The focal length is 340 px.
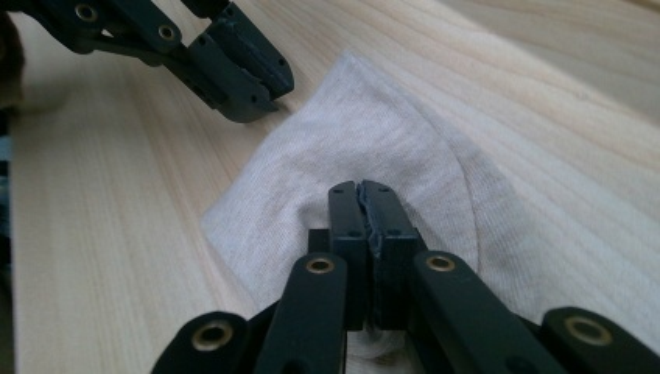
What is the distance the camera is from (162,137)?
0.560 feet

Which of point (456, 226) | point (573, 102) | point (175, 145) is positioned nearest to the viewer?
point (456, 226)

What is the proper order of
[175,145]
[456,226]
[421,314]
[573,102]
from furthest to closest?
1. [175,145]
2. [573,102]
3. [456,226]
4. [421,314]

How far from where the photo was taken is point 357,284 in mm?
69

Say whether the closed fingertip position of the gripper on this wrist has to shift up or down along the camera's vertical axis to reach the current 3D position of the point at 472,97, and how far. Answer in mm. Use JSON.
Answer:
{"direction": "up", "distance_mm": 44}

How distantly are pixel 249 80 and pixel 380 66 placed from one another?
0.059m

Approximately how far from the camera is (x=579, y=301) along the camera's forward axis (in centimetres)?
9.3

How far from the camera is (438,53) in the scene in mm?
147

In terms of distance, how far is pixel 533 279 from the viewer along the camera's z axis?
0.283ft

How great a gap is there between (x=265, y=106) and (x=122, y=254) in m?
0.088

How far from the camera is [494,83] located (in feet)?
0.433

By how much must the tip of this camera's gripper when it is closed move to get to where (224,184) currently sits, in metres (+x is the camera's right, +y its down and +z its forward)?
(-0.054, -0.010, 0.033)

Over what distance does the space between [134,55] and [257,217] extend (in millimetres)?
71

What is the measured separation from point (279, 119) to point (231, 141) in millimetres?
25

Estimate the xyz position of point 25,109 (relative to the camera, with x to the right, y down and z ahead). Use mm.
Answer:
(-199, -51, 221)

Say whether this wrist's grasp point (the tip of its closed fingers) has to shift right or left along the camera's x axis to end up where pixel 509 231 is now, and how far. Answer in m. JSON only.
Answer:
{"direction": "right", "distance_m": 0.039}

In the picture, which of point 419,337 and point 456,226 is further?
point 456,226

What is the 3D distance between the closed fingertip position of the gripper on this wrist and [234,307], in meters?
0.052

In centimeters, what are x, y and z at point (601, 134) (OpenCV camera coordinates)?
(9.1, -1.8, 11.2)

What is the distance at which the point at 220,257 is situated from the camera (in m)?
0.130

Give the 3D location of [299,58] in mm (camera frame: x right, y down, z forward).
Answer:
(-15, -65, 170)

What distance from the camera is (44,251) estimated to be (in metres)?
0.157

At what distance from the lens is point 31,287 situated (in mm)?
149

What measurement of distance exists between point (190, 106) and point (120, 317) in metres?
0.104

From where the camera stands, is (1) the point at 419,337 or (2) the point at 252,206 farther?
(2) the point at 252,206

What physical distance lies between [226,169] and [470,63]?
11.3cm

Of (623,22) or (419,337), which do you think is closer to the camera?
(419,337)
